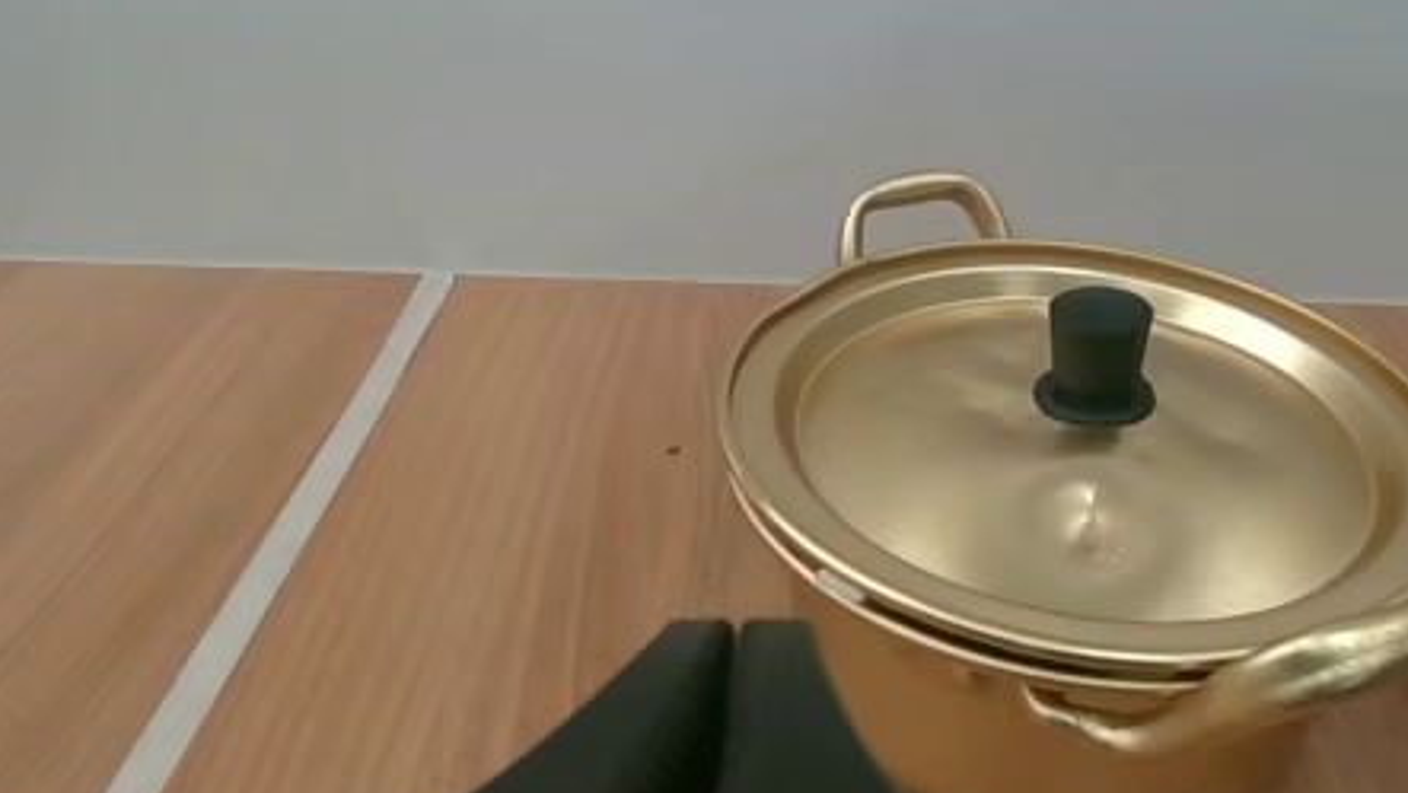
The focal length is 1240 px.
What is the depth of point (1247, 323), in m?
0.337
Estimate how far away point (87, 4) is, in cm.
43.8
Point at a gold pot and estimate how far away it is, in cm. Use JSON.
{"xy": [1106, 562], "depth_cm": 24.7}
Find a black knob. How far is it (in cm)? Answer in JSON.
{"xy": [1097, 358], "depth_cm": 27.5}
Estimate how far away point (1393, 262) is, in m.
0.499
